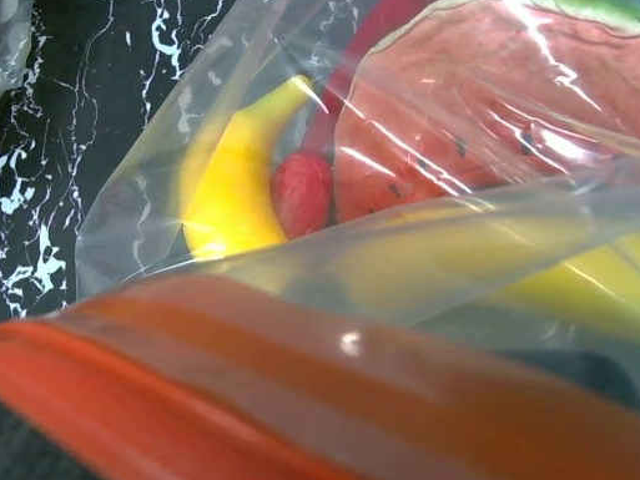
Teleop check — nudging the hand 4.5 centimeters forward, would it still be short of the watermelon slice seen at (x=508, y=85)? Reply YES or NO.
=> YES
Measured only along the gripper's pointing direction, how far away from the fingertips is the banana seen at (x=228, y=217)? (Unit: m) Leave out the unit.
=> 0.059
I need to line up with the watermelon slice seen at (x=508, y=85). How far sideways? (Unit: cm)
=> 8.5 right
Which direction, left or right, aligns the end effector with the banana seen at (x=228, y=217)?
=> left
